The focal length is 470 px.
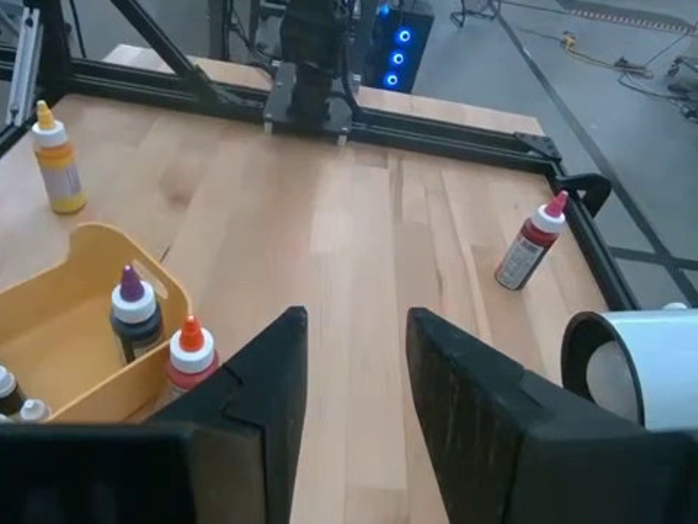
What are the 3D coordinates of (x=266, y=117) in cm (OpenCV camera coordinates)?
(-11.6, -20.2, 65.0)

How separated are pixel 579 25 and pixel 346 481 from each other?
4807mm

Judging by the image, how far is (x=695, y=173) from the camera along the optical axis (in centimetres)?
284.8

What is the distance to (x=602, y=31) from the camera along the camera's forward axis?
162.59 inches

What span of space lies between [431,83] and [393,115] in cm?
259.8

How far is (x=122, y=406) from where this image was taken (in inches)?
11.98

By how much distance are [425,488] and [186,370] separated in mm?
195

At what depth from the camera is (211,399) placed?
0.208 feet

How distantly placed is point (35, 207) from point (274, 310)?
0.932ft

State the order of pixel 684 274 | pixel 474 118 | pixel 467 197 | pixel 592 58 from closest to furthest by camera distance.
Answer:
pixel 467 197
pixel 474 118
pixel 684 274
pixel 592 58

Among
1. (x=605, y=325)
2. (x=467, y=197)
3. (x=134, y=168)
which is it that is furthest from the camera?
(x=467, y=197)

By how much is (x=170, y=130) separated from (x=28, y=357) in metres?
0.378

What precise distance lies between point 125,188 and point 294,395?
0.515 metres

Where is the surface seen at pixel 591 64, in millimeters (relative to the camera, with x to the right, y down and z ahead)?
(1932, -1583, 3933)

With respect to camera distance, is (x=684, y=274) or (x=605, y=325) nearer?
(x=605, y=325)

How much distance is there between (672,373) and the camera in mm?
296

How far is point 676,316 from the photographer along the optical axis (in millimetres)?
329

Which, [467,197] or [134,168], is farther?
[467,197]

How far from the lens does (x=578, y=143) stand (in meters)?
2.856

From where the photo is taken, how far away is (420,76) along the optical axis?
3.163 m

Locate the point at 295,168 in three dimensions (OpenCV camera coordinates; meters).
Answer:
(-0.071, -0.124, 0.619)

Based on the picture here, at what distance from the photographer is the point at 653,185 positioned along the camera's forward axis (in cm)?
265.2
